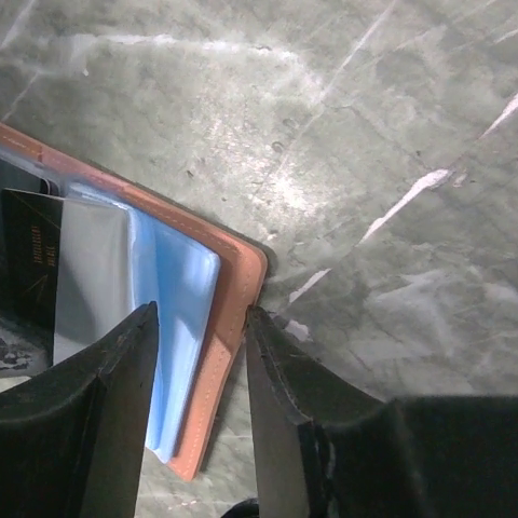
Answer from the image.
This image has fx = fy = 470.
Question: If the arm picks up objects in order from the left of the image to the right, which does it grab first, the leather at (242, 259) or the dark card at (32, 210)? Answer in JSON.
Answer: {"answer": "the dark card"}

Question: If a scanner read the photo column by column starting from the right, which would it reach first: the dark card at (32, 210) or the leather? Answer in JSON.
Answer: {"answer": "the leather"}

